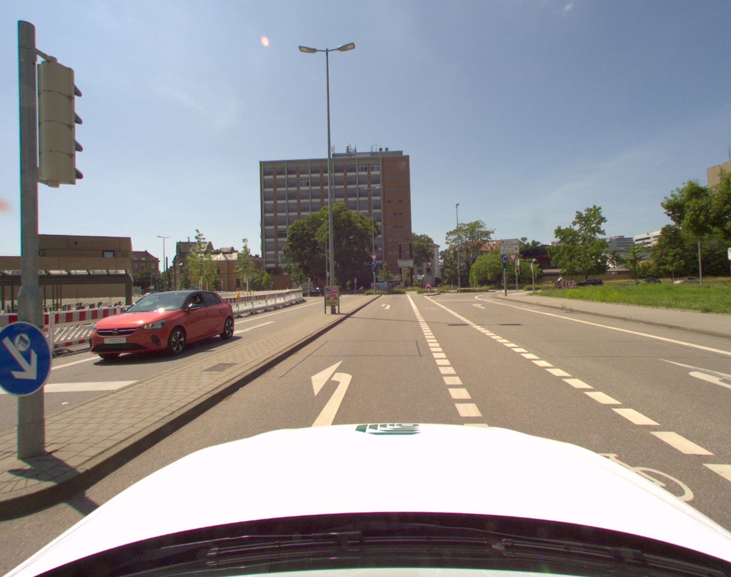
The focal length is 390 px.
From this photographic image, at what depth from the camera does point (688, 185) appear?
32.9 metres

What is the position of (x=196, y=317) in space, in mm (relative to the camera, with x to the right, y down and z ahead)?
(-4102, 696, 9665)

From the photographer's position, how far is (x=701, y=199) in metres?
32.6

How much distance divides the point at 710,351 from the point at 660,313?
8.37 m

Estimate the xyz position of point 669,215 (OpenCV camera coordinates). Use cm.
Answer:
(2843, -677, 3487)

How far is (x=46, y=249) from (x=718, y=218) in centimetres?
6320

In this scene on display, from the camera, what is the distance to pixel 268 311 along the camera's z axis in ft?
80.9

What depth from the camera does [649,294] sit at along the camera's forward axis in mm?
24099

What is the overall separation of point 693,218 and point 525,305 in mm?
20614

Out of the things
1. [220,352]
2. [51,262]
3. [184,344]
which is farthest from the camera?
[51,262]

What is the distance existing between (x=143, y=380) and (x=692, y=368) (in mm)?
8995

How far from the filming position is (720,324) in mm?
11459

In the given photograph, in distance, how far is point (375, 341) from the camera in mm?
10302

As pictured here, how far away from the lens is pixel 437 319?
16409 mm

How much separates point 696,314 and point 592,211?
70193mm

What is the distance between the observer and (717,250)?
75024 mm

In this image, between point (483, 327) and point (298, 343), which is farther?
point (483, 327)

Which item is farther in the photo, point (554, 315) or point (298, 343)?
point (554, 315)

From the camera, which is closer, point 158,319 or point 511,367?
point 511,367

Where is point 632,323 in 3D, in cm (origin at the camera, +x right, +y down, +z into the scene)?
(948, 124, 1342)

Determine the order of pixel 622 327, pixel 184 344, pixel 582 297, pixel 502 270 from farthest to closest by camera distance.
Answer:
pixel 502 270
pixel 582 297
pixel 622 327
pixel 184 344

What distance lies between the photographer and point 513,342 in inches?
376

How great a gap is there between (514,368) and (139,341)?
295 inches
